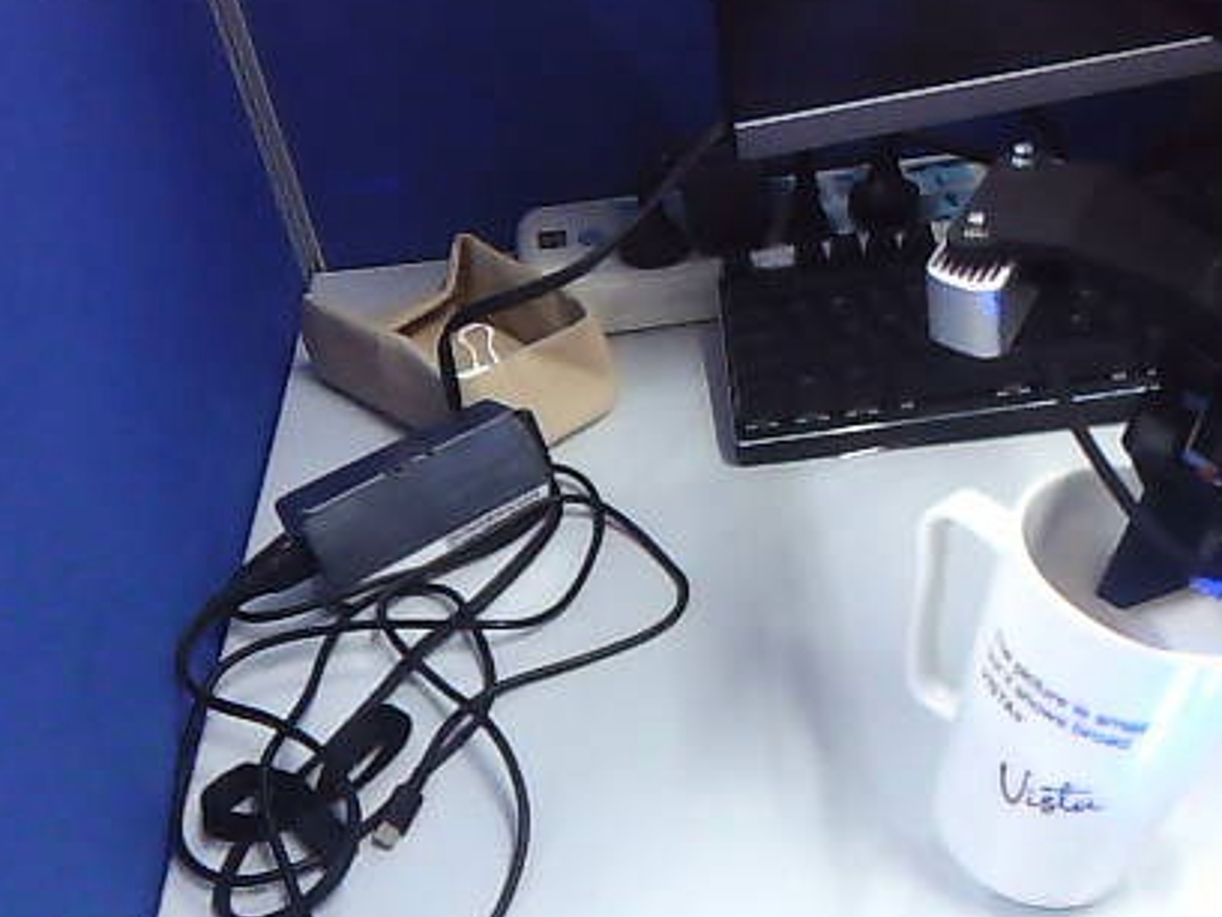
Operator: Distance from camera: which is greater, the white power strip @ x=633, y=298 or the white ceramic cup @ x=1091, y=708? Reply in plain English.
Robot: Looking at the white power strip @ x=633, y=298 and the white ceramic cup @ x=1091, y=708, the one further back is the white power strip.
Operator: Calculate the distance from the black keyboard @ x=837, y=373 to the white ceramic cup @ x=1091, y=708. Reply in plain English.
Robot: A straight line from the black keyboard @ x=837, y=373 to the white ceramic cup @ x=1091, y=708 would be 32.3 centimeters long.
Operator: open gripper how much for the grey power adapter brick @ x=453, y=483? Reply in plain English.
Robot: The width across the grey power adapter brick @ x=453, y=483 works out to 4.4 centimeters.
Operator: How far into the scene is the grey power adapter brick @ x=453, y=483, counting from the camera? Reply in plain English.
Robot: The distance between the lens and the grey power adapter brick @ x=453, y=483 is 59.5 centimeters.
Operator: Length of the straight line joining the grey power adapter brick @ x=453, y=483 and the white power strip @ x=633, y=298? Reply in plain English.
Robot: A straight line from the grey power adapter brick @ x=453, y=483 to the white power strip @ x=633, y=298 would be 18.5 centimeters long.
